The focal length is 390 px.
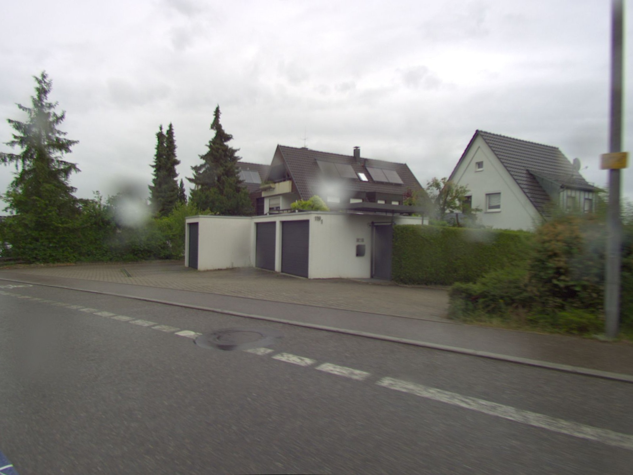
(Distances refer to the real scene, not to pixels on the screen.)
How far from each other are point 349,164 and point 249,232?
74.2ft

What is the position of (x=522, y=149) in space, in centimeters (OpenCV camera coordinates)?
(1380, -574, 2778)

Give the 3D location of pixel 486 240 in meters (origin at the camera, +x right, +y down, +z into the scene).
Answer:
(6.66, 0.11, 16.11)

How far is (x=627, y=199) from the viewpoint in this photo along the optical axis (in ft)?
20.7

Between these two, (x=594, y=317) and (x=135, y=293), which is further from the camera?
(x=135, y=293)

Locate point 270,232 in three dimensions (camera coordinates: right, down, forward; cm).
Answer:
(-211, -20, 1779)

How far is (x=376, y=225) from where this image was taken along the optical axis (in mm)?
15501

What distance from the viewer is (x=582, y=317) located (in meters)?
5.64

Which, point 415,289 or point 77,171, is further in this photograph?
point 77,171

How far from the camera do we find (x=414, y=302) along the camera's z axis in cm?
976

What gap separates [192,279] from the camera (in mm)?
14401

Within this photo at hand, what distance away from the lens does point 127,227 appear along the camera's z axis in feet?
73.1

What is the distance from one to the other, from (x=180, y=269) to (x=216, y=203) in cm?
1080

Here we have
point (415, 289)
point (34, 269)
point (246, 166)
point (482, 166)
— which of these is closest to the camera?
point (415, 289)

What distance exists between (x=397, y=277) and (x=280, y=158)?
2419 centimetres

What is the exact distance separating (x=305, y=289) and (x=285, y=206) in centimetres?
2613

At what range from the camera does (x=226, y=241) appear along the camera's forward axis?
1873cm

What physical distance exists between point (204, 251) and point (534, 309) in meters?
14.6

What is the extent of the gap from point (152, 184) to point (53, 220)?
2307 cm

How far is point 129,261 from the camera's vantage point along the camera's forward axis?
74.2 feet

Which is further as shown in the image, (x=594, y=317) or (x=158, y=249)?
(x=158, y=249)

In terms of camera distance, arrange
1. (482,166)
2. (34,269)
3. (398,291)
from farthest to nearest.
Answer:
(482,166) > (34,269) > (398,291)

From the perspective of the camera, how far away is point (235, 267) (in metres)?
19.0
